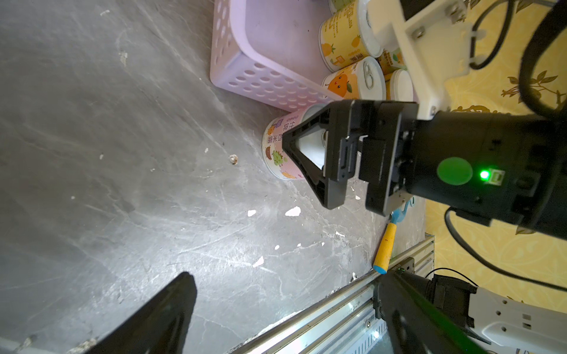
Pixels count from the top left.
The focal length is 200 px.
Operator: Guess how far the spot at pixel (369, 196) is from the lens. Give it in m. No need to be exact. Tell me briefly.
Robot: 0.13 m.
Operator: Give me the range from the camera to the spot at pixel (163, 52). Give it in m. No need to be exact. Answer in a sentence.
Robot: Its depth is about 0.17 m.
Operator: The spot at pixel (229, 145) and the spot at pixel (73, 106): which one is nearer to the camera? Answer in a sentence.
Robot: The closer one is the spot at pixel (73, 106).
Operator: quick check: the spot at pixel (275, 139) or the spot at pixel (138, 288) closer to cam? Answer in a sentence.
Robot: It looks like the spot at pixel (138, 288) is nearer.
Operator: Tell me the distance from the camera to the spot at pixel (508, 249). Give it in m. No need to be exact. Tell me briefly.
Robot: Roughly 0.53 m.
